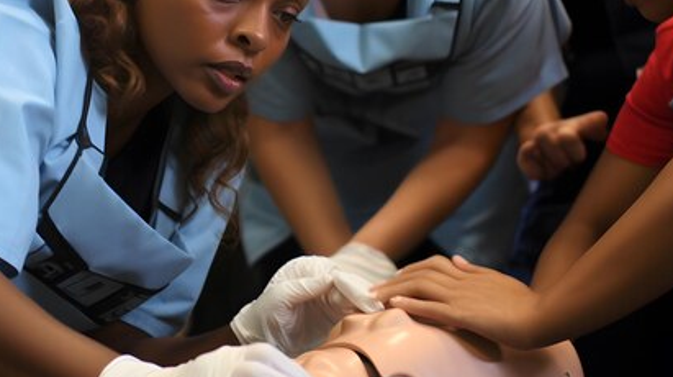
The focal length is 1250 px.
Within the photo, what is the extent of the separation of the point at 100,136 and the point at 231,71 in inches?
5.6

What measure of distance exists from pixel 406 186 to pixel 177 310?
383 millimetres

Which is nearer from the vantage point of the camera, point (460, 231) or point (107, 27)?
point (107, 27)

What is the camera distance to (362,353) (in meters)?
1.01

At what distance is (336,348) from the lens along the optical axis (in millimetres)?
1031

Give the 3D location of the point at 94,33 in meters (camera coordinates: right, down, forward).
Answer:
(-0.22, -0.14, 1.15)

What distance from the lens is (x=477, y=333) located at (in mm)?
1072

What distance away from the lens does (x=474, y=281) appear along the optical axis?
1112 millimetres

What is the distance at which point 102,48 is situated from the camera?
1151 mm

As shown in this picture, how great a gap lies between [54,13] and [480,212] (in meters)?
0.75

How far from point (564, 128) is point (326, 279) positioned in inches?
17.9

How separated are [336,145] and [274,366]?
0.81 meters

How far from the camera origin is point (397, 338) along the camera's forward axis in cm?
103

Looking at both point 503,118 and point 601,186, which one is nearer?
point 601,186

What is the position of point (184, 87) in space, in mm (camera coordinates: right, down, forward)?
(-146, -97, 1197)

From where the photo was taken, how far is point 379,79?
1.57 metres

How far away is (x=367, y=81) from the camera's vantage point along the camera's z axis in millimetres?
1571

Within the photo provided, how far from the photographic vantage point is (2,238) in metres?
0.97

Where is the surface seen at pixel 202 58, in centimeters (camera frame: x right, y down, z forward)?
(-13, -12, 118)

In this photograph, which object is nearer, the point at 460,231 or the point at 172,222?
the point at 172,222

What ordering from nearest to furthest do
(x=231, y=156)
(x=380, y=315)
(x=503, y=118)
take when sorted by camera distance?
(x=380, y=315), (x=231, y=156), (x=503, y=118)

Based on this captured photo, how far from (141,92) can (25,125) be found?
19 centimetres

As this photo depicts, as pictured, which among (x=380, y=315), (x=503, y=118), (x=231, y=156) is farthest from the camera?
(x=503, y=118)
